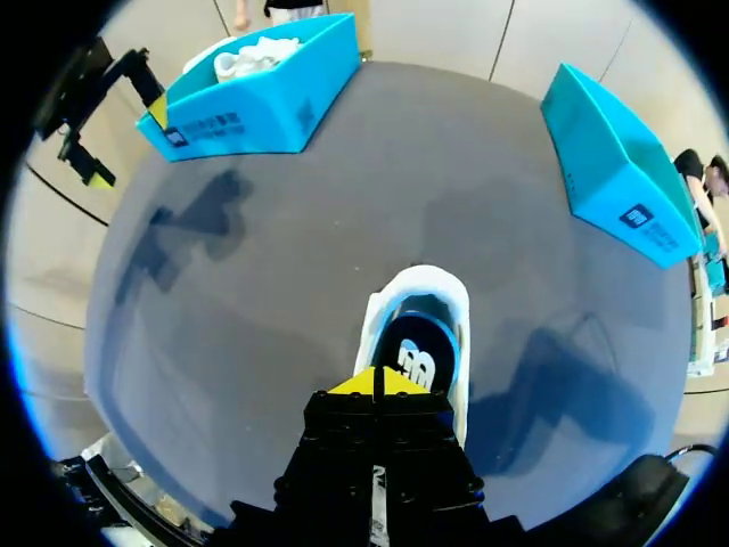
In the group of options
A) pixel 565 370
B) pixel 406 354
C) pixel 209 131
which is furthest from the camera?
pixel 209 131

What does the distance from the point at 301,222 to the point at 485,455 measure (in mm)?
344

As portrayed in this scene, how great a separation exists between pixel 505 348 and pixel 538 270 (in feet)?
0.341

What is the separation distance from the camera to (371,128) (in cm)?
30.4

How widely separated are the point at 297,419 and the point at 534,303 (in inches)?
11.54

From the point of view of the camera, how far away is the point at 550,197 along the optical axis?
0.271 meters

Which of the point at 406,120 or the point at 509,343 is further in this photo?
the point at 406,120

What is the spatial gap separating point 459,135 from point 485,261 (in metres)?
0.203

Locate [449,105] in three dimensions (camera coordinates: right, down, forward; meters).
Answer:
(0.119, -0.300, 0.319)

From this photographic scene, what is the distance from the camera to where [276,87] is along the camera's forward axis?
0.598ft

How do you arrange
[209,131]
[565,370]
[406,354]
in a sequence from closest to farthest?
[406,354] < [565,370] < [209,131]

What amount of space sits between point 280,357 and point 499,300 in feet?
0.796

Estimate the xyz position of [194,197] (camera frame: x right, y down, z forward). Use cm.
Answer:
(-30.5, -13.6, 28.9)

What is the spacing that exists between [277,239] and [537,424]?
0.382 meters

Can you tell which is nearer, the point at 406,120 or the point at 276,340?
the point at 276,340

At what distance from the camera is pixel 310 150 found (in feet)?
0.969

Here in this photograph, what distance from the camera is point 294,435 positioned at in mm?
206

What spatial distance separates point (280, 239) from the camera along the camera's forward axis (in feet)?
0.858

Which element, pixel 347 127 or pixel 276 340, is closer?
pixel 276 340

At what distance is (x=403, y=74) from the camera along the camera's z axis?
35.0 centimetres

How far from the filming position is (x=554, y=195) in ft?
0.892

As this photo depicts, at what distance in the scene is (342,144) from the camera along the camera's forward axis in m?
0.296

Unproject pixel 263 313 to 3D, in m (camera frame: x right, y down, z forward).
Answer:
(-0.128, 0.037, 0.240)
